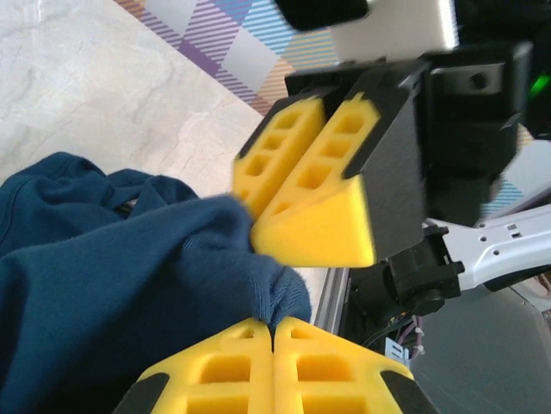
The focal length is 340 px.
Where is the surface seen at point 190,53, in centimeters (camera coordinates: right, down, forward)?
(-15.7, -30.3, 66.2)

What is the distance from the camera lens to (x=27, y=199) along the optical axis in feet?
0.938

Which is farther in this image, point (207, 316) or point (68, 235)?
point (68, 235)

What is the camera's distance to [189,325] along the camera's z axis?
0.099 meters

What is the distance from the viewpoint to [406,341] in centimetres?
48.3

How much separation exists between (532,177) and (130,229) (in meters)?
0.727

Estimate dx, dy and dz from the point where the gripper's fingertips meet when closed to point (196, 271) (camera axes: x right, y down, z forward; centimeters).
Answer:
(-2.2, -1.7, 0.3)

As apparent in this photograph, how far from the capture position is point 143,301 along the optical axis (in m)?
0.100

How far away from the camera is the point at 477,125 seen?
0.386 feet

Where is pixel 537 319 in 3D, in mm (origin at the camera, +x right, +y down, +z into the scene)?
(587, 244, 735)

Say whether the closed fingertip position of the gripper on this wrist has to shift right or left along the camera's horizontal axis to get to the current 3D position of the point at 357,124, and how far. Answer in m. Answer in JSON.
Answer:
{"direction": "right", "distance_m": 0.028}

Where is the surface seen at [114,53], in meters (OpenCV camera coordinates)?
(-0.231, -0.230, 0.498)

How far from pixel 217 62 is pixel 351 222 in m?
0.638

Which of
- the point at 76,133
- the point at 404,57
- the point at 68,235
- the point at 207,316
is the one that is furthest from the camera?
the point at 76,133

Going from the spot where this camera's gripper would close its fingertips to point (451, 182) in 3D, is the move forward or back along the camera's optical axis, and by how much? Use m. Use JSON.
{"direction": "forward", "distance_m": 0.039}

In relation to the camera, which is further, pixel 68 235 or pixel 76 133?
pixel 76 133

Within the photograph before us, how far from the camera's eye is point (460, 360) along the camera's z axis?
1.713ft

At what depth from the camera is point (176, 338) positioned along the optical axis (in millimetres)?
101

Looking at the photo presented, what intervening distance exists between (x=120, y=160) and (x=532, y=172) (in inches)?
26.71

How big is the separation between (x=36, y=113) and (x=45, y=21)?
0.585ft

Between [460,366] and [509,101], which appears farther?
[460,366]

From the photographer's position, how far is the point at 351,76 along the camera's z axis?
13.6 centimetres

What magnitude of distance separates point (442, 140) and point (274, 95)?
57.2 cm

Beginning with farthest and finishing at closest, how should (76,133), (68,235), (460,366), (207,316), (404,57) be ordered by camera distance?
(460,366) > (76,133) > (68,235) > (404,57) > (207,316)

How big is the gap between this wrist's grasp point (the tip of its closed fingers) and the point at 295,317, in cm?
0.8

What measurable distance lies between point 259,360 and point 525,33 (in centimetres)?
18.6

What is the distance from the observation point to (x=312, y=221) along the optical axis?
4.01 inches
